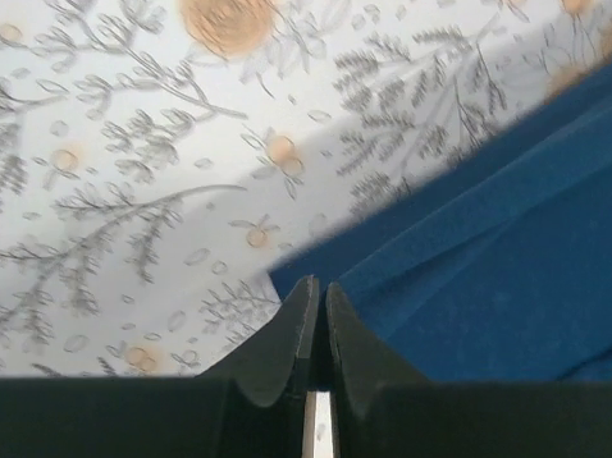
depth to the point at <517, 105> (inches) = 9.9
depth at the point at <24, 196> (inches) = 8.6
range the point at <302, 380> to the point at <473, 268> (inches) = 7.7
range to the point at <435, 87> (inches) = 9.5
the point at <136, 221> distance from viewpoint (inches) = 8.9
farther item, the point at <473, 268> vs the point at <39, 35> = point at <473, 268>
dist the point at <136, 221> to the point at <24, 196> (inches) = 1.8
